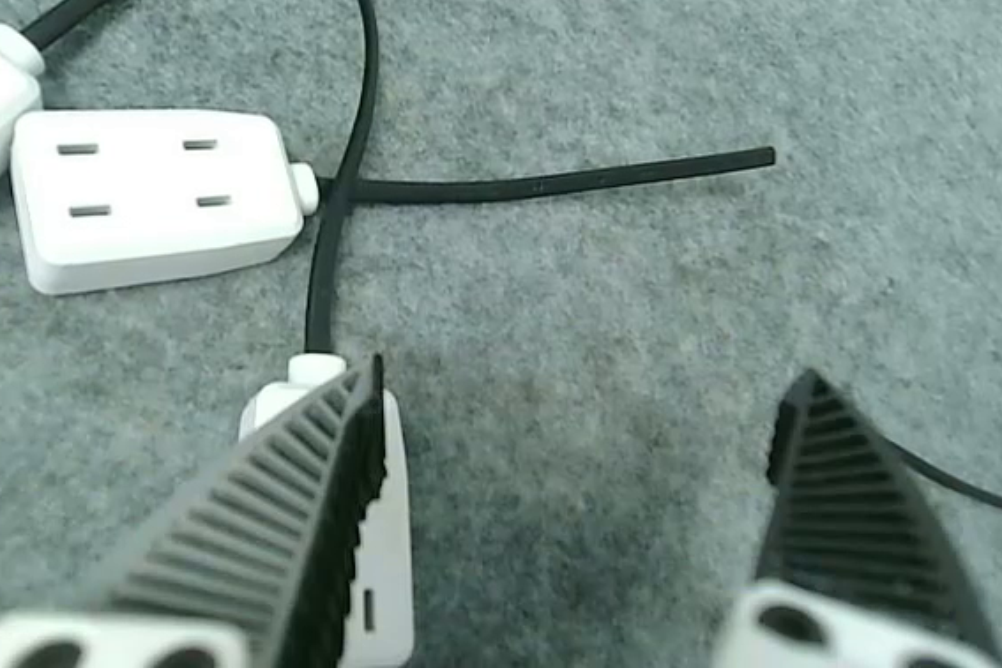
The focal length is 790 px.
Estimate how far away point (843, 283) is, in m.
0.252
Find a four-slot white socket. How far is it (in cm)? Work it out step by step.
Location: (151, 200)
Edges: (157, 110), (174, 280)
Size in pixels = √((174 − 157)² + (280 − 110)²) = 171 px
True size ≈ 3.3 cm
Depth = focal length × true size / size in pixels = 790 × 3.3 / 171 = 15.2 cm
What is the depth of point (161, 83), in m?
0.177
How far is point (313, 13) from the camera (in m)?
0.200
